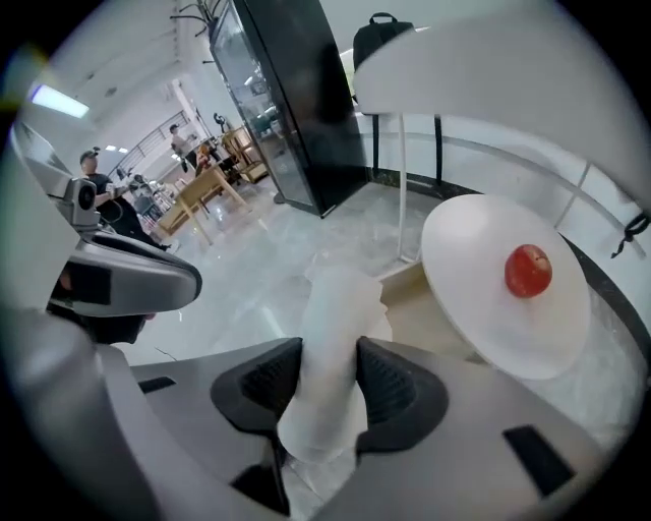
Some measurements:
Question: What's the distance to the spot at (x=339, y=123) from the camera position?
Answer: 593 millimetres.

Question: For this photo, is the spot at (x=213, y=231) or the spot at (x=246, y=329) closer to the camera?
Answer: The spot at (x=246, y=329).

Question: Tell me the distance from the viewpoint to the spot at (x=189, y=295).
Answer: 80 millimetres.

